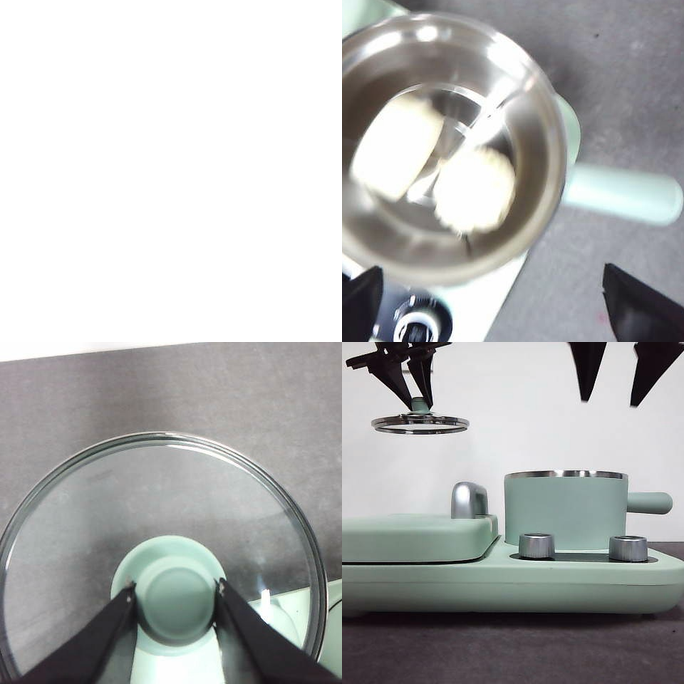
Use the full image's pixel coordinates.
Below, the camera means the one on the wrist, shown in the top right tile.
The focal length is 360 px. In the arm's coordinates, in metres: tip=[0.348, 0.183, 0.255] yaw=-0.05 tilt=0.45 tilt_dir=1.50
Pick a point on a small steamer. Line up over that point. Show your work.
Small steamer: pixel (431, 142)
Spot straight below the gripper: (492, 253)
Error right in the picture ≈ -0.038 m
Error up in the picture ≈ 0.065 m
Picture right, in the arm's axes = (cos(yaw), sin(yaw)) = (cos(-0.05), sin(-0.05)) = (0.999, -0.050)
Picture up, in the arm's axes = (-sin(yaw), cos(yaw)) = (0.050, 0.999)
Move = error right * picture right + error up * picture up = -0.038 * (0.999, -0.050) + 0.065 * (0.050, 0.999) = (-0.035, 0.067) m
Goal = tip + move = (0.348, 0.183) + (-0.035, 0.067) = (0.313, 0.250) m
Length of the move = sqrt((-0.035)^2 + 0.067^2) = 0.076 m
Lined up already (within 0.02 m)? 0.076 >= 0.02, so no
